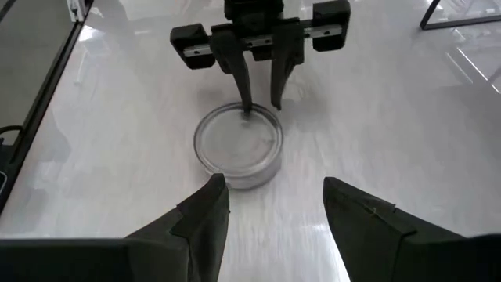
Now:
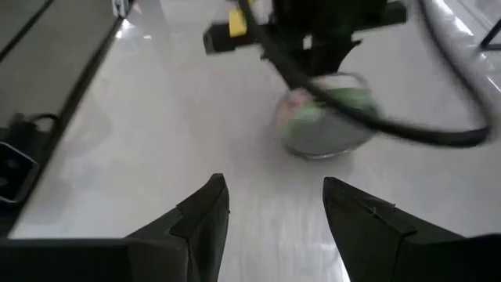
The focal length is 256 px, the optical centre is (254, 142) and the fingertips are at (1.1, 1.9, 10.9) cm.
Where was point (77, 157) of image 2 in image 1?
[50, 165]
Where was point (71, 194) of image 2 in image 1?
[48, 203]
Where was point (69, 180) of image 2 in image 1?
[44, 188]
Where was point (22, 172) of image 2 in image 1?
out of view
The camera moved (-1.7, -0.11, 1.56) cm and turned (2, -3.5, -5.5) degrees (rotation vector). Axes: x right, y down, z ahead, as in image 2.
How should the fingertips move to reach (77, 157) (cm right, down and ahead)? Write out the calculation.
Same point in image 1: (50, 165)
Lens distortion: small
With the camera's turn undone = (50, 165) rotated by (-2, 3.5, 5.5) degrees = (72, 155)
Disparity in x = 72 - 77 = -5 px, too small to triangulate
Estimated depth ~ 27.2 cm
Right of the camera ~ -19.0 cm
Down from the camera ~ 1.6 cm
Offset = (right, down, depth) - fingertips = (-19.0, 1.6, 27.2) - (1.1, 1.9, 10.9) = (-20.1, -0.3, 16.3) cm
Between the fingers? no
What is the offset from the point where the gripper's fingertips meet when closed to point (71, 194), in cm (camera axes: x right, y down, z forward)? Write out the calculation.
Same point in image 1: (48, 203)
Lens distortion: small
With the camera's turn undone = (48, 203) rotated by (-2, 3.5, 5.5) degrees = (66, 191)
Disparity in x = 66 - 71 = -5 px, too small to triangulate
Estimated depth ~ 24.7 cm
Right of the camera ~ -17.9 cm
Down from the camera ~ 5.1 cm
Offset = (right, down, depth) - fingertips = (-17.9, 5.1, 24.7) - (1.1, 1.9, 10.9) = (-19.0, 3.2, 13.8) cm
Between the fingers? no
